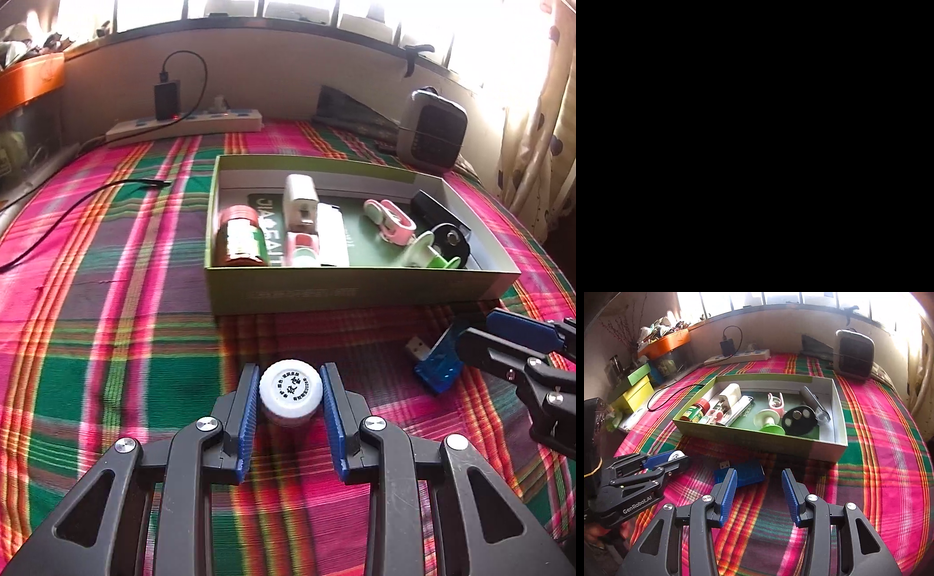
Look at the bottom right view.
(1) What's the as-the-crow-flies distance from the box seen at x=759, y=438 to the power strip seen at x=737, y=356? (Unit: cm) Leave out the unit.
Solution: 39.6
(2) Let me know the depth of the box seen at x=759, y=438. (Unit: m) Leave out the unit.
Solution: 0.146
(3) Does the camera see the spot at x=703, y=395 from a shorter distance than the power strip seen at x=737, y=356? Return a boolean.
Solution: True
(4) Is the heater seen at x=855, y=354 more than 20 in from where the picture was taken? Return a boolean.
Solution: False
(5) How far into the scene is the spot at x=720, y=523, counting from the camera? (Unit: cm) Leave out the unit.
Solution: 6.4
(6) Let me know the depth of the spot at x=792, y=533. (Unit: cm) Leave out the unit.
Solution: 9.9
